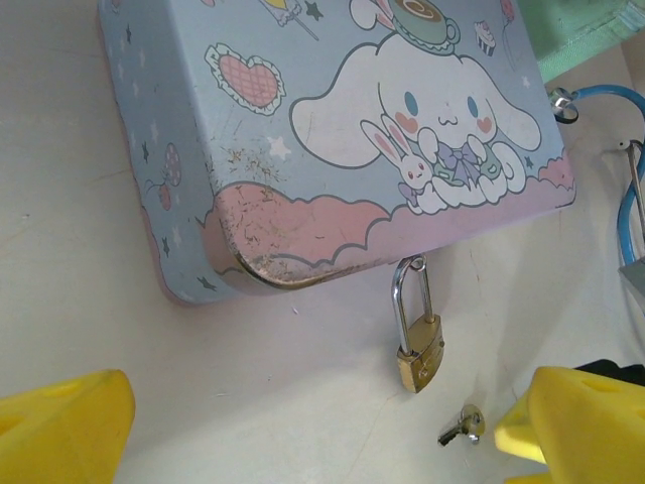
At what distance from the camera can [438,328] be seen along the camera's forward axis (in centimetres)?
18.7

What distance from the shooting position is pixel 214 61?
3.48 inches

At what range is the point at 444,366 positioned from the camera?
0.702 feet

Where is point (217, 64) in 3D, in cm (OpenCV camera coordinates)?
(-2.4, -4.0, 8.9)

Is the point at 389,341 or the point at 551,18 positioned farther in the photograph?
the point at 551,18

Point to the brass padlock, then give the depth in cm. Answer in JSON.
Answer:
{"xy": [420, 355], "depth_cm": 17.7}

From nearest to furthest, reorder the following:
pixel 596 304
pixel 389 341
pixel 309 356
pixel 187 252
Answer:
pixel 187 252 → pixel 309 356 → pixel 389 341 → pixel 596 304

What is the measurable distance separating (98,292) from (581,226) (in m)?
0.372

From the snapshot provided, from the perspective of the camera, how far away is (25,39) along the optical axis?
13.5 cm

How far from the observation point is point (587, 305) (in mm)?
320

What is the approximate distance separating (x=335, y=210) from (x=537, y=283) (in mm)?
244

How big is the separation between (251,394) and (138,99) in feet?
0.363

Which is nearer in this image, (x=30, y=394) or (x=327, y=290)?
(x=30, y=394)

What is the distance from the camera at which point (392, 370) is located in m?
0.193

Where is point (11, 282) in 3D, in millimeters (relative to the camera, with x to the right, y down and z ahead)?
(-94, 12, 118)

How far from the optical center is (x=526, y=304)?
0.887 feet

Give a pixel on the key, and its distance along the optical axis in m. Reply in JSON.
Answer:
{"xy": [461, 427], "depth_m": 0.208}

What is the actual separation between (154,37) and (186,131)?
28 millimetres

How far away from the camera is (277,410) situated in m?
0.156

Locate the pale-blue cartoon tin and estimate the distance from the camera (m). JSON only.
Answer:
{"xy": [303, 132], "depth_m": 0.099}
